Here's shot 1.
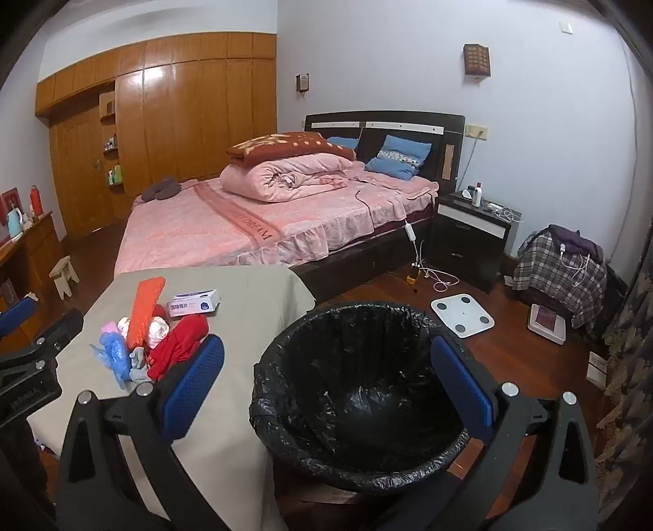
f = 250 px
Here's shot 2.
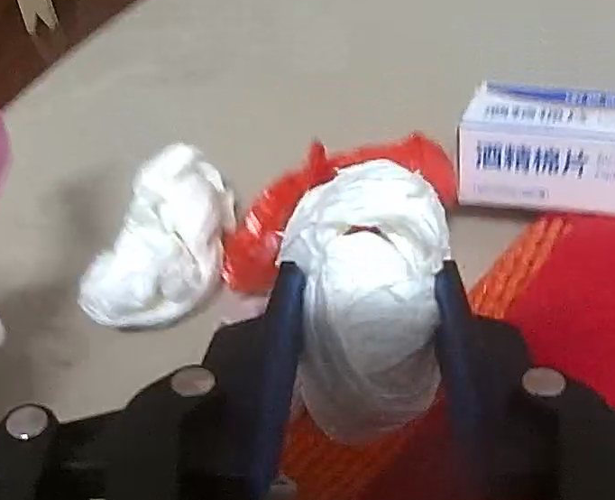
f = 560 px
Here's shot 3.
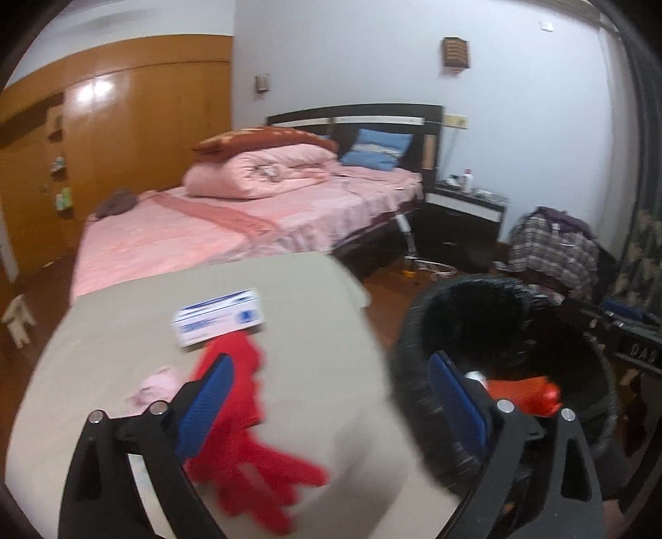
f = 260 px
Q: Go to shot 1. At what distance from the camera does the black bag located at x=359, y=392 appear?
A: 18.2 inches.
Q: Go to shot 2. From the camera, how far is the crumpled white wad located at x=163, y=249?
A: 8.2 inches.
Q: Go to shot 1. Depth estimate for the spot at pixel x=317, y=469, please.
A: 8.5 inches.
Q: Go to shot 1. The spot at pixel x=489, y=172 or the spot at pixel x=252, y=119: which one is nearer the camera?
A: The spot at pixel x=489, y=172.
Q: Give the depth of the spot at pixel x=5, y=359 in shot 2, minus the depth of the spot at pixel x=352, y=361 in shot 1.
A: -9.8 inches.
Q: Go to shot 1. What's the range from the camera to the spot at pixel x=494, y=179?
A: 52.7 inches.
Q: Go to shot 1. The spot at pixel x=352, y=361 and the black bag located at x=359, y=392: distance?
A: 2.7 inches.
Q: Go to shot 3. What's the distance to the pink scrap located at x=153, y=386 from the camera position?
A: 7.3 inches.
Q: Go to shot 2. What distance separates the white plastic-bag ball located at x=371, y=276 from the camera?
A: 4.5 inches.
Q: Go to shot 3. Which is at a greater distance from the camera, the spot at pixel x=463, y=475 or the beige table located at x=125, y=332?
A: The beige table located at x=125, y=332.
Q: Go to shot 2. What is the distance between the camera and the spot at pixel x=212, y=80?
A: 12.9 inches.
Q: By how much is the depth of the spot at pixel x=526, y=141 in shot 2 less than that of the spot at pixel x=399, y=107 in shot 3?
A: 52.0 inches.
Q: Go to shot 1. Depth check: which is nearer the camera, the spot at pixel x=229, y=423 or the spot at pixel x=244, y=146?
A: The spot at pixel x=229, y=423.
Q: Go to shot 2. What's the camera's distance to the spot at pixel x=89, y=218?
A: 10.6 inches.
